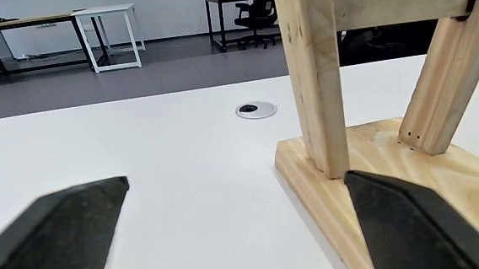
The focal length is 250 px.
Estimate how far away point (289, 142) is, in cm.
25.7
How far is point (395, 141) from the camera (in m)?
0.25
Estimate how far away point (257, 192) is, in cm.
24.2
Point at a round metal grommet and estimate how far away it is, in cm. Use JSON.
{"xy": [256, 110], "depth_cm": 38.7}
